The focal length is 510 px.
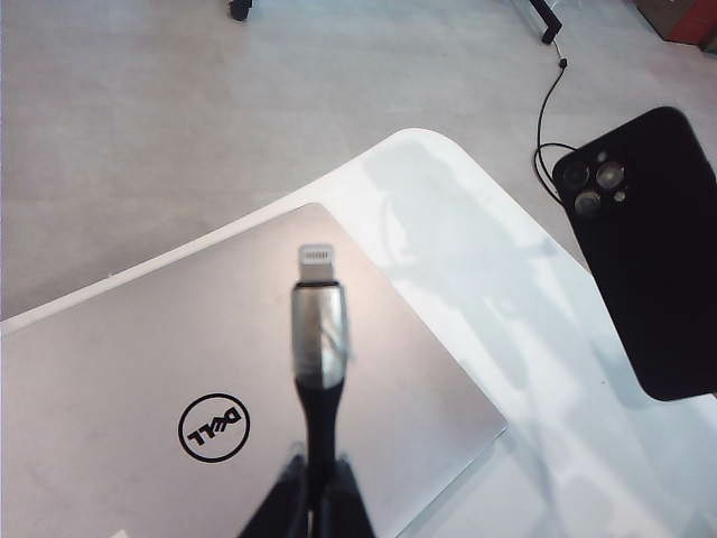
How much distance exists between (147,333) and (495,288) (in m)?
0.28

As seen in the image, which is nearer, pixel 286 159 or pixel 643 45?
pixel 286 159

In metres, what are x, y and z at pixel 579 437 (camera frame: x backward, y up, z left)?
(-0.384, -0.126, -0.159)

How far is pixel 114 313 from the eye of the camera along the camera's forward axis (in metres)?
0.32

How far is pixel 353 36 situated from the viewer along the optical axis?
1.82m

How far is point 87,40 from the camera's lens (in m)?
1.45

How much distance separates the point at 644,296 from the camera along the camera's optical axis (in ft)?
0.99

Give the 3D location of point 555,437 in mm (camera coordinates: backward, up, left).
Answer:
(-379, -124, -139)

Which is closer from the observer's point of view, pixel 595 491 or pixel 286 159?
pixel 595 491

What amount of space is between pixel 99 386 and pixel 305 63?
1.55 meters

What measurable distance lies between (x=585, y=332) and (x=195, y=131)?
121.1 cm

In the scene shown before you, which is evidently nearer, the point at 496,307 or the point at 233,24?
the point at 496,307

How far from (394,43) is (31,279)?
1.42 meters

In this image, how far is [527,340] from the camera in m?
0.42

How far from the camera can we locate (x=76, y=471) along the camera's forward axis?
270 mm

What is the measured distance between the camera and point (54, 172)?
1186 millimetres

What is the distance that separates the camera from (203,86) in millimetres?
1473
